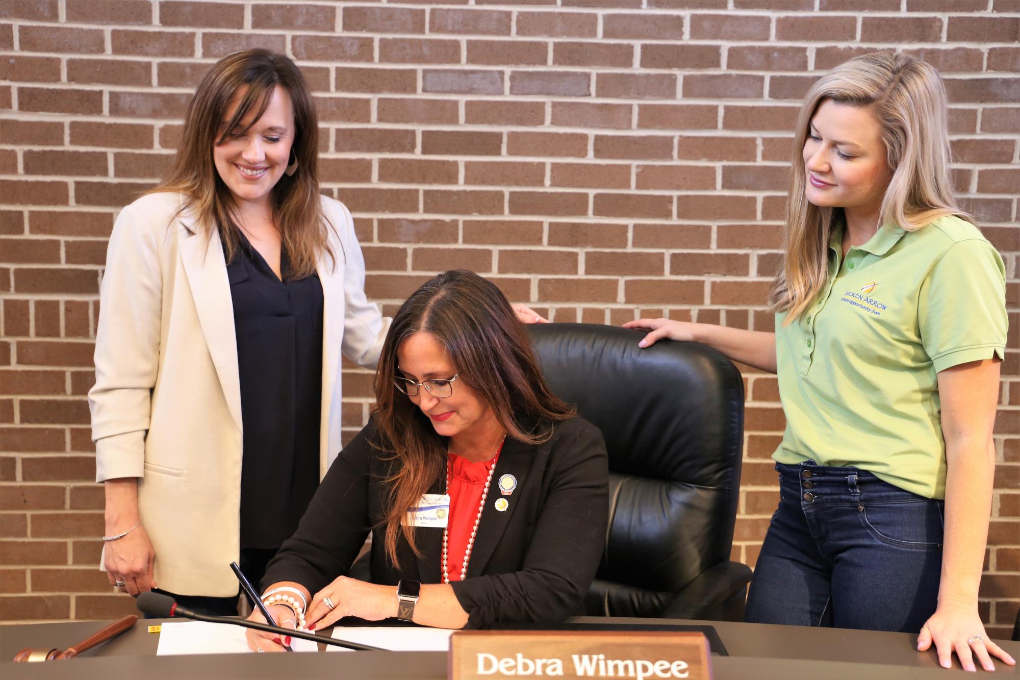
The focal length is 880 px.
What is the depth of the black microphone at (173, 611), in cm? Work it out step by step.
Edges: (141, 593), (374, 650)
Real size parallel to the image plane ≈ 33.1 cm
Size in pixels = √((374 − 141)² + (650 − 593)²) = 240 px
Distance = focal length × real size ÷ size in pixels = 880 × 33.1 ÷ 240 = 121.4 cm
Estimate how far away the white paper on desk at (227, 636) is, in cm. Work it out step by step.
Edges: (156, 647), (315, 643)
Real size parallel to the image plane ≈ 22.4 cm
Size in pixels = √((315 − 156)² + (647 − 643)²) = 159 px
Distance = focal length × real size ÷ size in pixels = 880 × 22.4 ÷ 159 = 124.0 cm
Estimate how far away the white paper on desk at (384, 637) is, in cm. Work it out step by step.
Edges: (331, 636), (450, 636)
Real size parallel to the image plane ≈ 17.2 cm
Size in pixels = 450 − 331 = 119 px
Distance = focal length × real size ÷ size in pixels = 880 × 17.2 ÷ 119 = 127.2 cm
